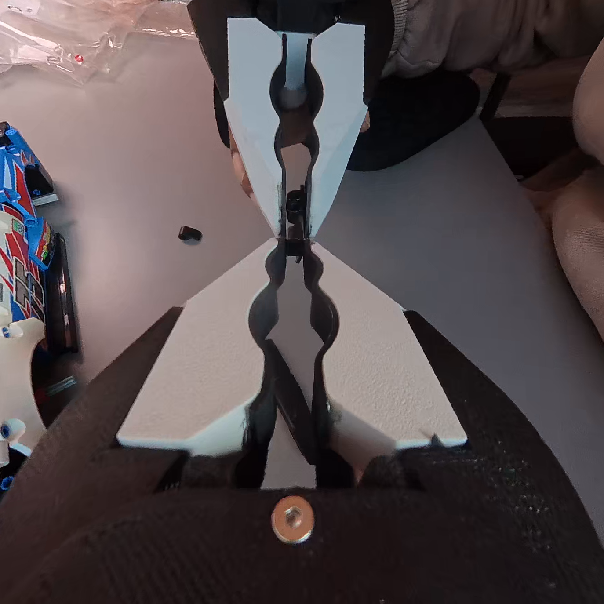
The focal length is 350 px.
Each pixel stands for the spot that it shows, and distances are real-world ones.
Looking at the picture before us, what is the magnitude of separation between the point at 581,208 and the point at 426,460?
0.256 meters

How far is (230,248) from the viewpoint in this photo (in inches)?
9.83

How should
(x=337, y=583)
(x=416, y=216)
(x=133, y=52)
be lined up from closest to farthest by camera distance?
(x=337, y=583), (x=416, y=216), (x=133, y=52)

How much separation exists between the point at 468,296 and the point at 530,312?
0.037 meters

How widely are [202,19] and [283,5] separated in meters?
0.038

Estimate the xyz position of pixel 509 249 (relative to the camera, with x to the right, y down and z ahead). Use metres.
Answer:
(0.146, -0.039, 0.250)

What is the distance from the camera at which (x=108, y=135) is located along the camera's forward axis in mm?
315

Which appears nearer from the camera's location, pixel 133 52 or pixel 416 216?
pixel 416 216

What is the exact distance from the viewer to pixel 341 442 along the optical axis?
0.074m

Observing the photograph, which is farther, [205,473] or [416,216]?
[416,216]

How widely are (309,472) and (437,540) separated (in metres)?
0.139

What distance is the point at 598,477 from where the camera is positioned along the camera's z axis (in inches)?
7.08

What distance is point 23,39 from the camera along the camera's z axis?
0.344 meters

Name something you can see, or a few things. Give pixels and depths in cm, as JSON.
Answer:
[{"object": "grey table", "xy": [147, 152], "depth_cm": 30.2}]

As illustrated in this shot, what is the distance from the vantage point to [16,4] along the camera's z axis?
1.174ft

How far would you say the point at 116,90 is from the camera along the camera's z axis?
0.353 metres

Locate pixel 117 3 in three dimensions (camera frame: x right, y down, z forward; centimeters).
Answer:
(-22.0, -35.6, 39.2)

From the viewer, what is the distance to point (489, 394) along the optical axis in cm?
7.6
